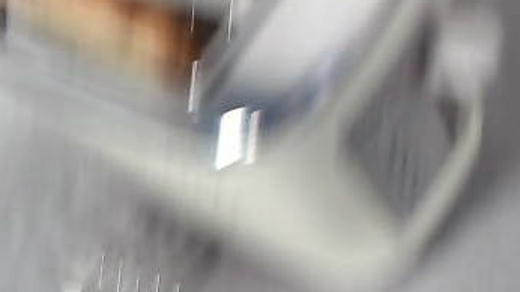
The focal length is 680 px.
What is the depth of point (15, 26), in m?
0.345
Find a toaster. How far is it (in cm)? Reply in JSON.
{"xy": [251, 39], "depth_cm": 27.4}
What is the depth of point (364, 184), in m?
0.304
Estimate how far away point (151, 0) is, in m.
0.312
